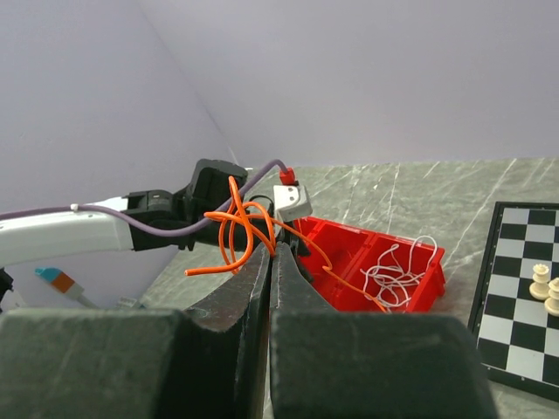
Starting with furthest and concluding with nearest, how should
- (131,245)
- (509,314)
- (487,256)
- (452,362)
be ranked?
(487,256) → (509,314) → (131,245) → (452,362)

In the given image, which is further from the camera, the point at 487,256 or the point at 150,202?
the point at 487,256

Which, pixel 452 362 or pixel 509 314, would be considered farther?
pixel 509 314

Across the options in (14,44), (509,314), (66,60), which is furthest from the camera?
(66,60)

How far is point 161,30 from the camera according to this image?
0.96 metres

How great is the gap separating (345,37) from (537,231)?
0.51m

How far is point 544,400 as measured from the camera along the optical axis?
40.0 centimetres

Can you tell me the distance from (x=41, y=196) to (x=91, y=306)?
276mm

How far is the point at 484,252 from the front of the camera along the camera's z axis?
0.55m

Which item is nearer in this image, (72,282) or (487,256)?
(487,256)

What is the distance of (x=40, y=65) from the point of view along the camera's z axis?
0.76 metres

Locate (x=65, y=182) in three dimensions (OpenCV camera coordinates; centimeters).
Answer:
(-51.9, -6.1, 80.3)

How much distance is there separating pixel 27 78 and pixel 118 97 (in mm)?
196

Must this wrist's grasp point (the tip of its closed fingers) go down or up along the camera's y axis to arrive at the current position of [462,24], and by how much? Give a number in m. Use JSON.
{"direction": "up", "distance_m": 0.337}

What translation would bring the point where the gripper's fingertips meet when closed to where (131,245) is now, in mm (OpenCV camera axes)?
(-190, 29, 283)

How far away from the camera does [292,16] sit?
0.74m

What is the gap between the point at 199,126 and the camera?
1088mm

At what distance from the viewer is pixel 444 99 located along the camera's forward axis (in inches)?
27.37

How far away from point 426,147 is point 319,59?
31.7 centimetres

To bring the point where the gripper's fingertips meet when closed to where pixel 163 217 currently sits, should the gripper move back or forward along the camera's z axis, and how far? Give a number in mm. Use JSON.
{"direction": "forward", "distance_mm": 287}

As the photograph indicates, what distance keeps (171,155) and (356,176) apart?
21.34 inches

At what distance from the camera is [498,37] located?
22.72 inches

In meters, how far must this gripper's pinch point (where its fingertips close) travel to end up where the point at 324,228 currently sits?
0.53

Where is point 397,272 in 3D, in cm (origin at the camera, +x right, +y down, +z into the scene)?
(19.1, 11.1, 58.6)

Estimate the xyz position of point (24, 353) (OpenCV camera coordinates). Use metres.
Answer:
(-0.024, 0.013, 0.031)

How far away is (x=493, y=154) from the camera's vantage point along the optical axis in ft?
2.35

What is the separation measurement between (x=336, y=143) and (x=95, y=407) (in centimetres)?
92.4
